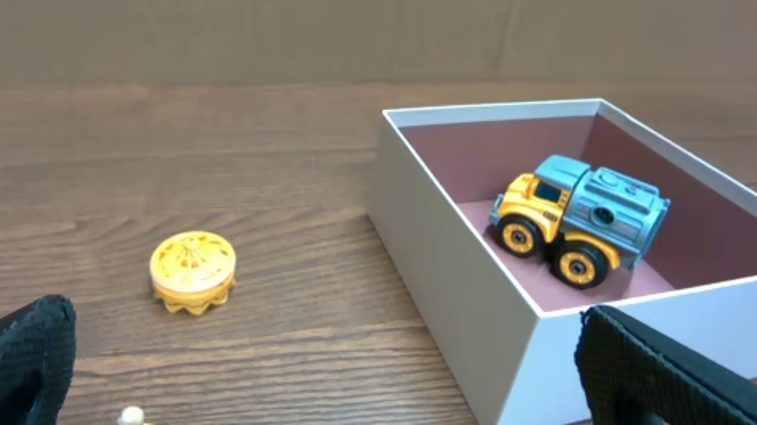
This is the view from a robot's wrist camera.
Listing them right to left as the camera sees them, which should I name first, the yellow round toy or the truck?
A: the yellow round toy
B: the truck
B
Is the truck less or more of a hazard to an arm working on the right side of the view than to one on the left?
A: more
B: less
A
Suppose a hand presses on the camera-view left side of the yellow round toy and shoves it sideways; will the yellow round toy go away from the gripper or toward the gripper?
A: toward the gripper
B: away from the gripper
A
